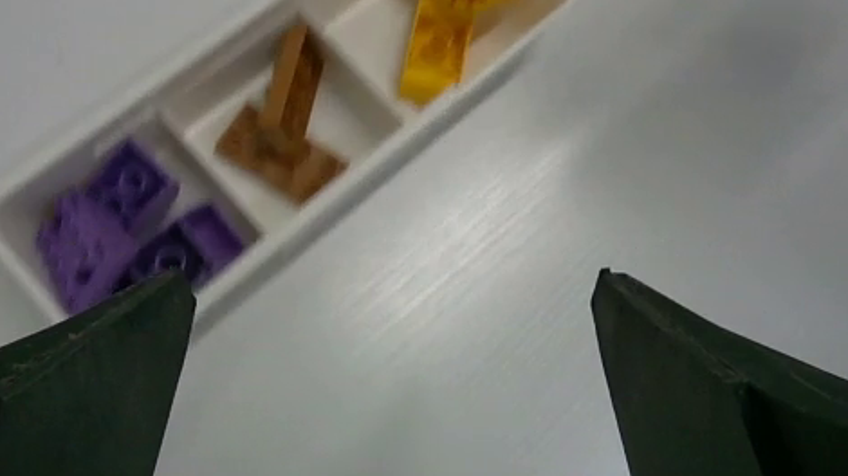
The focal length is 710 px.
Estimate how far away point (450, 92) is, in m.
0.34
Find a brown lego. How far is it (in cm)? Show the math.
Pixel: (284, 116)
Edge pixels: (276, 150), (305, 26)
Size in the image = sqrt((305 - 276)^2 + (150 - 26)^2) = 127 px
Actual size: about 6.5 cm
Depth = focal length * actual size / size in the image = 710 * 6.5 / 127 = 36.3 cm
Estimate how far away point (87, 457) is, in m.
0.10
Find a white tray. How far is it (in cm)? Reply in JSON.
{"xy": [356, 0], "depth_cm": 40.3}
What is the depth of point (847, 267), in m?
0.41
